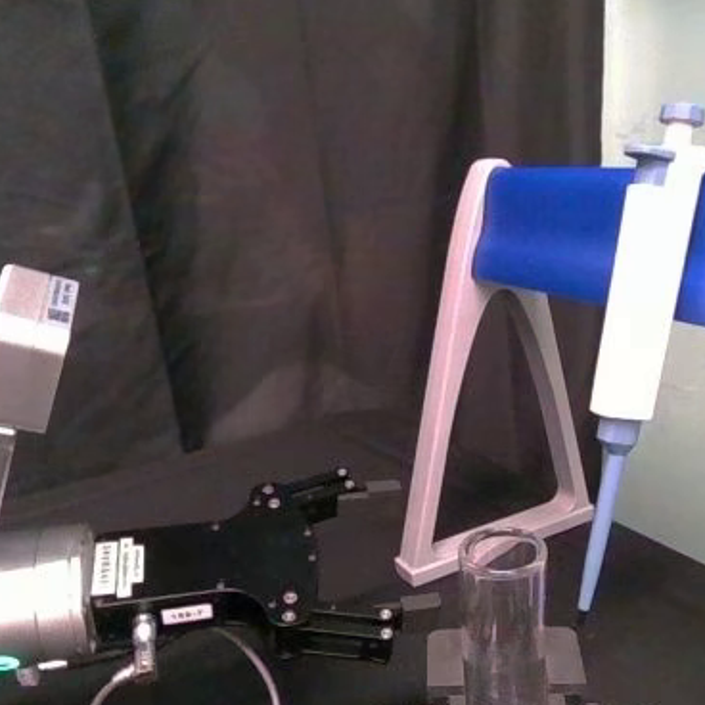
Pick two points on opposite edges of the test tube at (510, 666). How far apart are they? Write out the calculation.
Physical size ≈ 1.5 cm
Edge pixels: (465, 668), (545, 666)
Apparent size = √((545 − 465)² + (668 − 666)²) = 80 px
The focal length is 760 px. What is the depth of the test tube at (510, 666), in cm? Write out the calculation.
Distance from the camera = focal length × physical size / apparent size = 760 × 1.5 / 80 = 14.2 cm
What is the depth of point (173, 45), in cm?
65.3
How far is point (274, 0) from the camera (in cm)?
68.4
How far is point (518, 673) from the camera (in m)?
0.140
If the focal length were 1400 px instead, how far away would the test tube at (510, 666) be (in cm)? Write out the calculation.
Distance from the camera = focal length × physical size / apparent size = 1400 × 1.5 / 80 = 26.2 cm
